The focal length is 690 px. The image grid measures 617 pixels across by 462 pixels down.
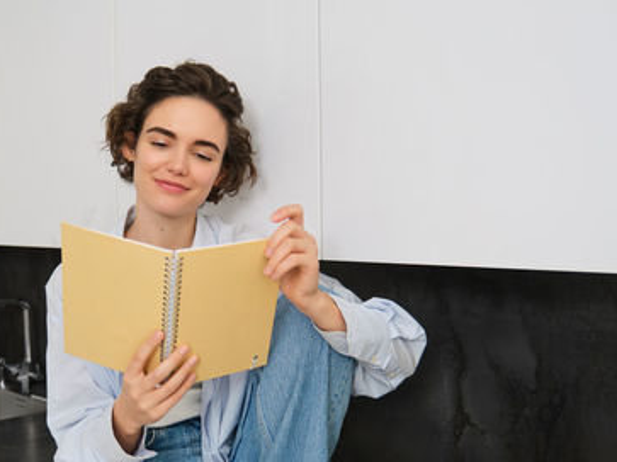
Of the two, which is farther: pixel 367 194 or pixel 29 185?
pixel 29 185

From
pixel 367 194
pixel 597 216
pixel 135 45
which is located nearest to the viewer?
pixel 597 216

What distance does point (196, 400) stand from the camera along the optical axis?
4.05 ft

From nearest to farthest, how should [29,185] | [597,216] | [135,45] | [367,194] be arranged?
[597,216] < [367,194] < [135,45] < [29,185]

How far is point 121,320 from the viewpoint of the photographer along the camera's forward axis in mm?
910

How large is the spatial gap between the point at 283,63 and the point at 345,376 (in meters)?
0.53

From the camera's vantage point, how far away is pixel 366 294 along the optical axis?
1.52m

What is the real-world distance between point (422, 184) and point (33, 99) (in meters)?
1.12

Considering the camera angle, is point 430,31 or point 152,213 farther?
point 152,213

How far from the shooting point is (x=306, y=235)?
1001 millimetres

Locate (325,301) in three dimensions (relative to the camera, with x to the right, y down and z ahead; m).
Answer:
(0.02, 0.10, 1.03)

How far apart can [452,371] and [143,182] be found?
28.6 inches

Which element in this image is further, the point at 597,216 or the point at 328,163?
the point at 328,163

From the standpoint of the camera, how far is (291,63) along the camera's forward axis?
116 cm

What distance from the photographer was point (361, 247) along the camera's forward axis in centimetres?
109

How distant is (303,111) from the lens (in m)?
1.16

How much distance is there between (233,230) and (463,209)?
454mm

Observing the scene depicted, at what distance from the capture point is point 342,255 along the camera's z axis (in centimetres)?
112

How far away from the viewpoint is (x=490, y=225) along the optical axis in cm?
96

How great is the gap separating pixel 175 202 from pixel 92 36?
62cm

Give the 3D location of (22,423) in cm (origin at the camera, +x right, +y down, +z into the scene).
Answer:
(-77, 52, 179)

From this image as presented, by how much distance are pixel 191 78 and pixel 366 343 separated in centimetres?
52

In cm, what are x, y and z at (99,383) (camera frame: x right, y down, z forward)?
(-37, 27, 119)
